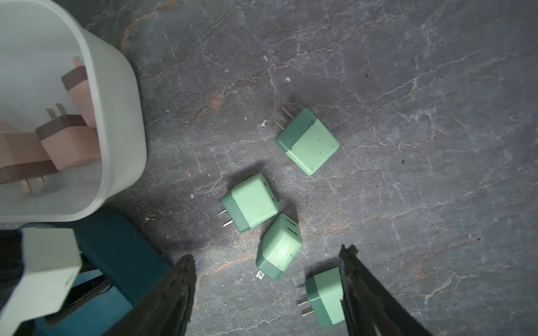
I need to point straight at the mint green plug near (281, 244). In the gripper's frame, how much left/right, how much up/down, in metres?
0.014 metres right and 0.052 metres down
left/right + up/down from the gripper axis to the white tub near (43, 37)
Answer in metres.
0.231 metres left and 0.110 metres up
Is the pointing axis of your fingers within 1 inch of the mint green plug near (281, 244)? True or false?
false
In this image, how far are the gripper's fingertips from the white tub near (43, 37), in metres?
~0.303 metres
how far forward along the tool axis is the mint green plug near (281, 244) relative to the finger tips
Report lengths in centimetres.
~6.3 centimetres
